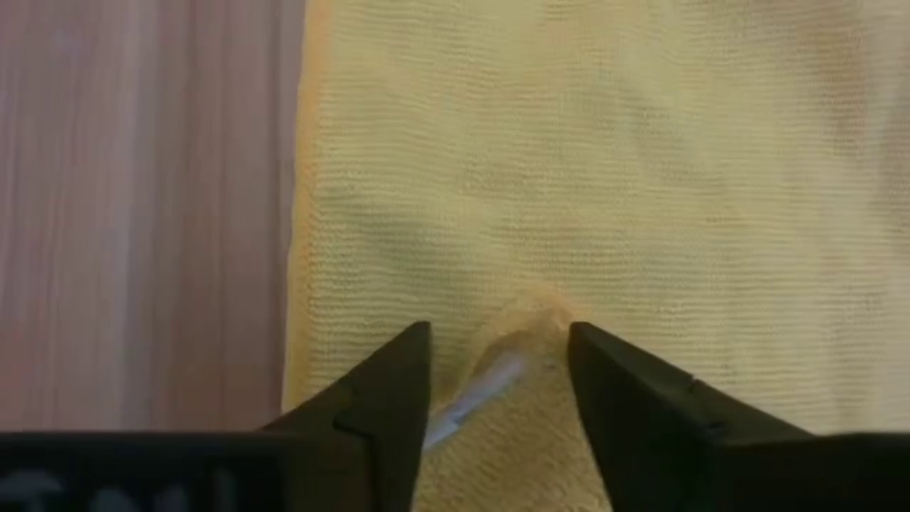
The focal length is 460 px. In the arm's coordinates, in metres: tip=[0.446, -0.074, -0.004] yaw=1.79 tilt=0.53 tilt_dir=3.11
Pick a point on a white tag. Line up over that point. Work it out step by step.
White tag: at (477, 398)
Spot straight below the gripper: (498, 338)
Offset right in the image ~ -0.005 m
Offset up in the image ~ -0.014 m
Image right, in the arm's axes = (cos(yaw), sin(yaw)) = (cos(1.79), sin(1.79)) = (-0.217, 0.976)
Image up, in the arm's axes = (-sin(yaw), cos(yaw)) = (-0.976, -0.217)
Move = offset right * image right + offset up * image up = -0.005 * (-0.217, 0.976) + (-0.014) * (-0.976, -0.217) = (0.015, -0.002) m
New position = tip + move = (0.446, -0.074) + (0.015, -0.002) = (0.461, -0.076) m
Length of the move = sqrt(0.015**2 + (-0.002)**2) = 0.015 m
Already lined up (within 0.02 m)? 0.015 < 0.02, so yes
